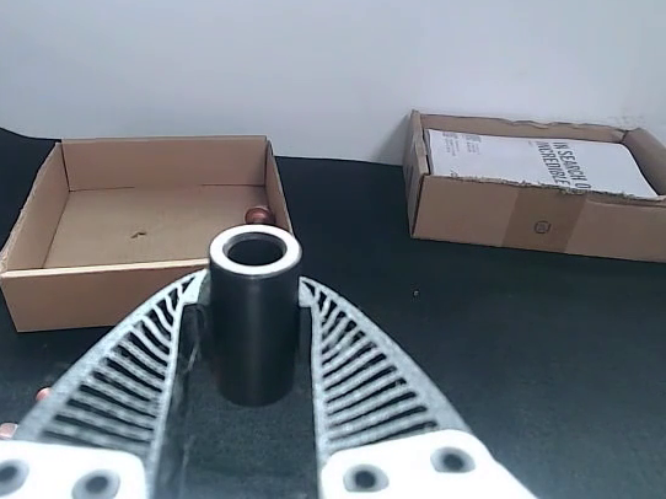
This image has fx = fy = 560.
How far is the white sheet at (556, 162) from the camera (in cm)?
39.5
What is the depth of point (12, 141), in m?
0.512
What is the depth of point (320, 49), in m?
0.453
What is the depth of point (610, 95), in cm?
44.9
